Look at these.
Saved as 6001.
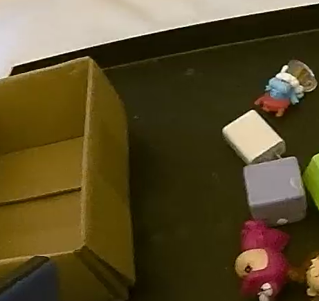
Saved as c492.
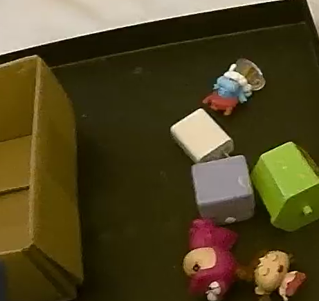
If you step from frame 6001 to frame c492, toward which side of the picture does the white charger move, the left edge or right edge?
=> left edge
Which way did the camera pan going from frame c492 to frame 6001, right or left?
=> left
